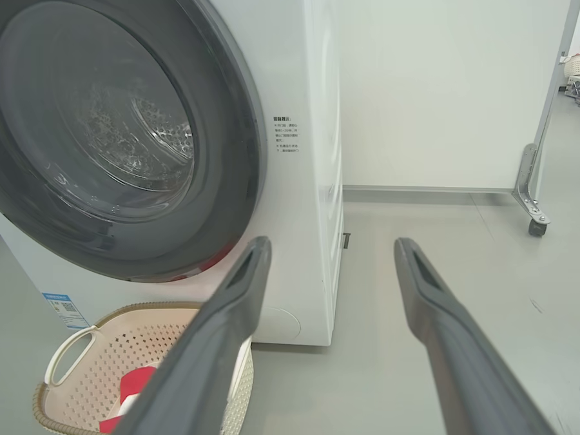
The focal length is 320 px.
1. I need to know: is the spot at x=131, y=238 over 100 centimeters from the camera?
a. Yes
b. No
b. No
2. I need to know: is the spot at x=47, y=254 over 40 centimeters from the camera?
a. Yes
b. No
a. Yes
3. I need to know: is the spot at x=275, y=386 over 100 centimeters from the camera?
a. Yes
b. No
b. No
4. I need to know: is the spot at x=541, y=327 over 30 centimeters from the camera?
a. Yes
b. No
a. Yes
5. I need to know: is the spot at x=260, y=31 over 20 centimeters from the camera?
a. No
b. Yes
b. Yes
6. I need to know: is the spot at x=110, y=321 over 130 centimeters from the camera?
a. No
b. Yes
a. No
